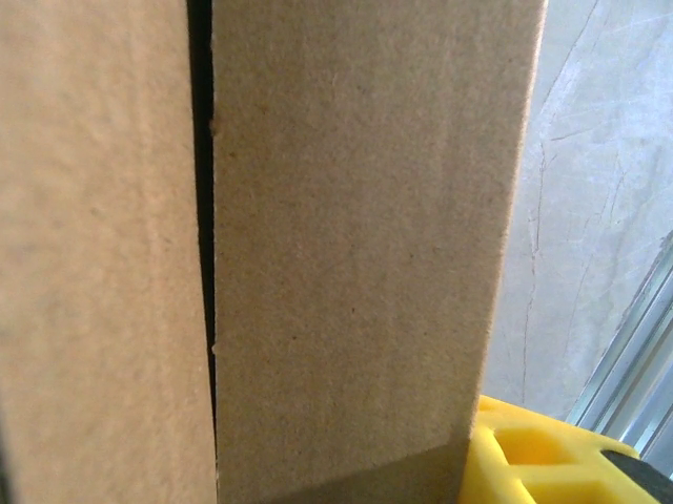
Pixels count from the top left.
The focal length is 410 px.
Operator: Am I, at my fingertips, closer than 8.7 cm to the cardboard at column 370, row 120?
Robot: Yep.
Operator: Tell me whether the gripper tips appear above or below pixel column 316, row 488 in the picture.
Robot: Above.
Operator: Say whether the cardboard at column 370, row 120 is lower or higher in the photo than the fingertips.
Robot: Higher.
